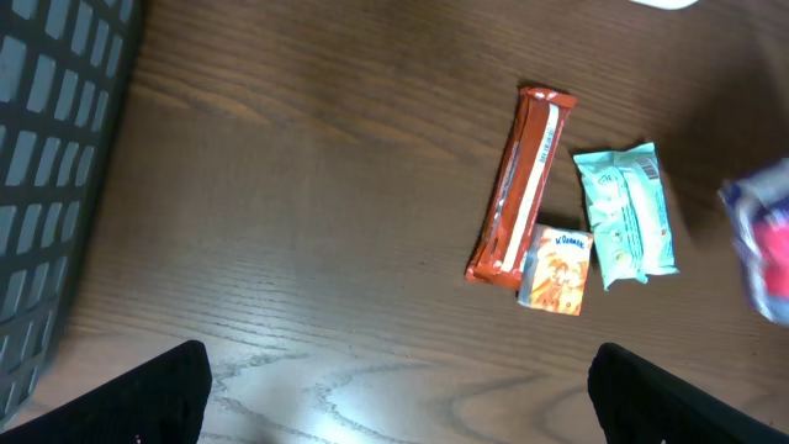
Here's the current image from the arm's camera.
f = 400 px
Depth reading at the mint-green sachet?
13.5 inches
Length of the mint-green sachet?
4.6 inches
